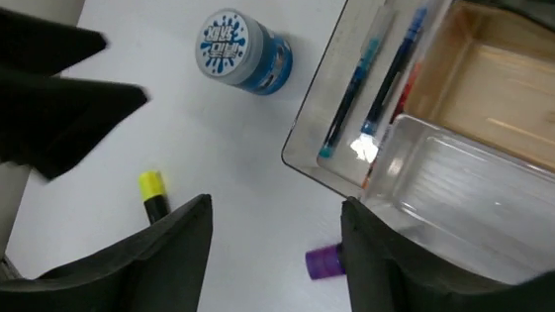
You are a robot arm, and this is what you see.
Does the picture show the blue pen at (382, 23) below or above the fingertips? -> above
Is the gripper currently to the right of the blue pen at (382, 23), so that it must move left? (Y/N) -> N
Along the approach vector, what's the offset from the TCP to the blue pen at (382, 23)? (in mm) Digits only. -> 223
